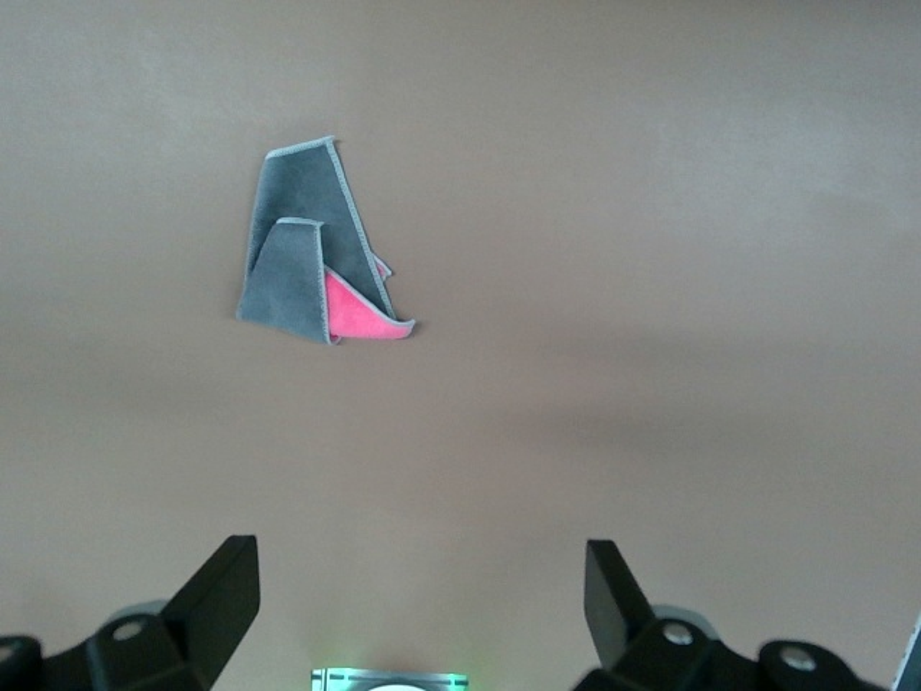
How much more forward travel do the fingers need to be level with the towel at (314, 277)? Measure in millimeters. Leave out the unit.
382
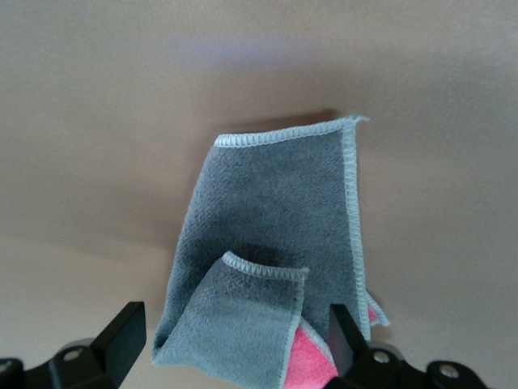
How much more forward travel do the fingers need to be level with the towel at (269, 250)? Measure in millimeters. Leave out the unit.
19
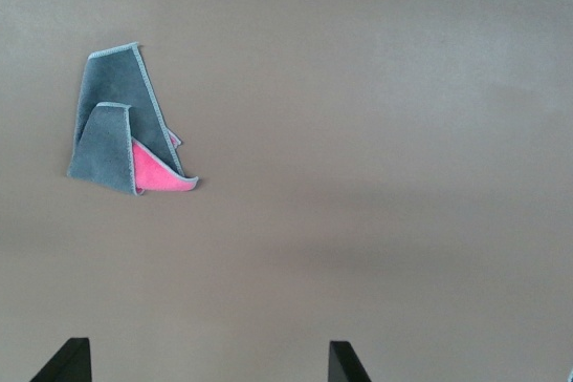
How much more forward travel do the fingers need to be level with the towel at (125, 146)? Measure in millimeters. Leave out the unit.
381
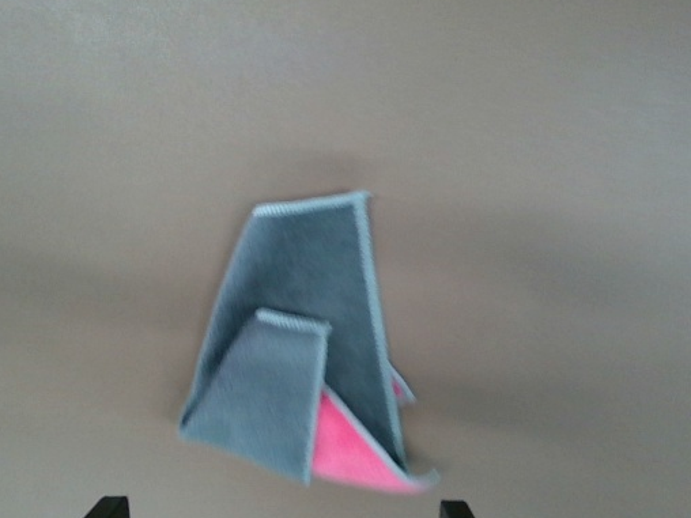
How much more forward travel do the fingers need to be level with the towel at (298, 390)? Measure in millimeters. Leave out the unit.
157
